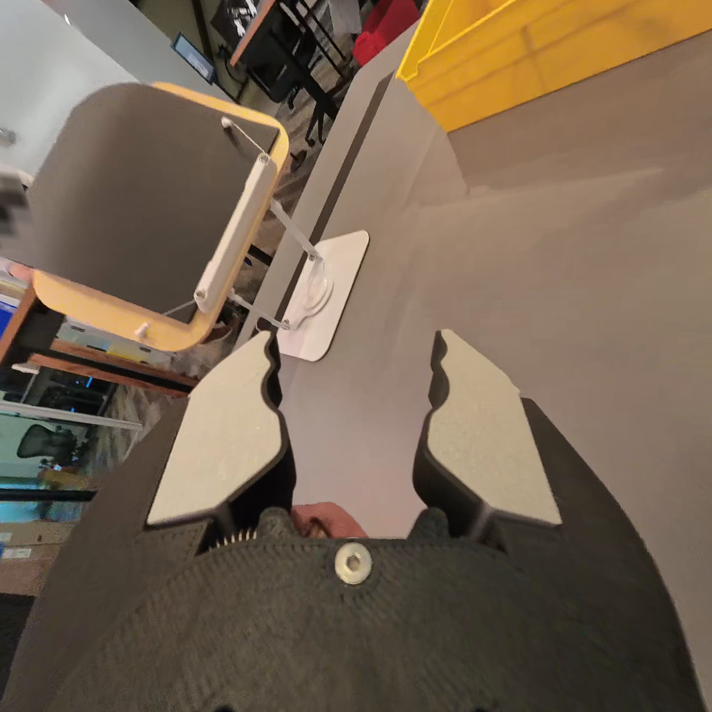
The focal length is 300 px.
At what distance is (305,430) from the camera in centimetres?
41.6

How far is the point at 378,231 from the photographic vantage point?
0.46 metres

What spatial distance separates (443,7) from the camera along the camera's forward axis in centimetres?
38.2

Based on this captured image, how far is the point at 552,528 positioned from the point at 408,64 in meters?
0.50

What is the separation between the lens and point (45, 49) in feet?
10.02

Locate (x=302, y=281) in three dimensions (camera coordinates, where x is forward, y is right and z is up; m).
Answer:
(0.567, -0.102, 0.142)

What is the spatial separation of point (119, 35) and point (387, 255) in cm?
774.3

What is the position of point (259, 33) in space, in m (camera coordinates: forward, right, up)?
(1.923, -0.624, 2.074)

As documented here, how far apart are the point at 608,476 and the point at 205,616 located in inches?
9.42

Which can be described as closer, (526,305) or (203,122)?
(526,305)

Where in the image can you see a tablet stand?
(327, 293)

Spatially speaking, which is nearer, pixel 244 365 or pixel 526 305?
pixel 244 365

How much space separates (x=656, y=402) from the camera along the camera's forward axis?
188 mm

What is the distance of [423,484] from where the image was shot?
7.3 cm

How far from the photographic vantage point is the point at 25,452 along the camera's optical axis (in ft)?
14.91

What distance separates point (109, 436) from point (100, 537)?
6.00 m

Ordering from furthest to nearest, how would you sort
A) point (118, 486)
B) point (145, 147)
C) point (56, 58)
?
1. point (56, 58)
2. point (145, 147)
3. point (118, 486)

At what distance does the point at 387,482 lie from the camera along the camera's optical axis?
11.80 inches
